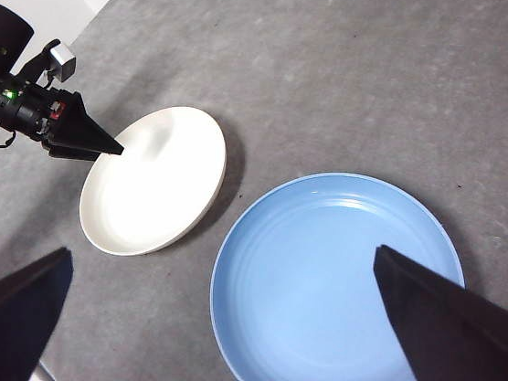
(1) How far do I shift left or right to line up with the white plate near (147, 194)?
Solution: 9.1 centimeters left
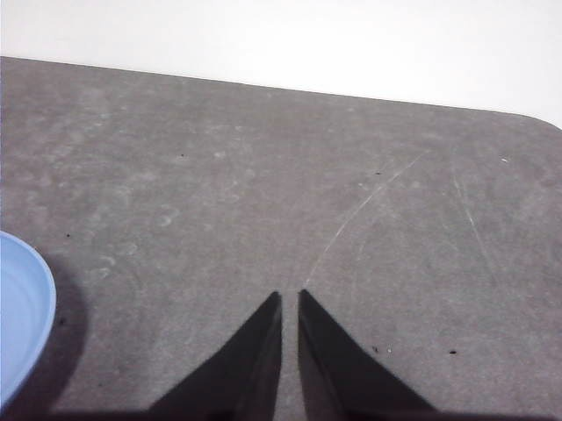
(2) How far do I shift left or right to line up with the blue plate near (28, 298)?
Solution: 16.0 centimeters left
